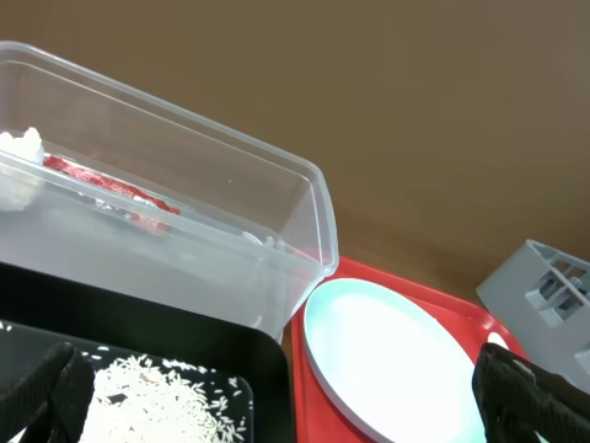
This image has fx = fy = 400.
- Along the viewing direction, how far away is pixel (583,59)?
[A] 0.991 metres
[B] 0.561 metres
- [B]
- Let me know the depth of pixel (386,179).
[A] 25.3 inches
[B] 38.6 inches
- [A]
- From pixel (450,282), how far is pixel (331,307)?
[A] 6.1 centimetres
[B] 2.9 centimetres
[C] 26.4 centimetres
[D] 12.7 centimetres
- [C]
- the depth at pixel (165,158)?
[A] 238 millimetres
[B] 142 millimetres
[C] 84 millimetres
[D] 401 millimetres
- [D]
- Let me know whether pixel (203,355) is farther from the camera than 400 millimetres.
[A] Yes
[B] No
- [B]
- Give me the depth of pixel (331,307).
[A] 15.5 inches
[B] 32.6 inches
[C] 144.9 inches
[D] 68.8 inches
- [A]
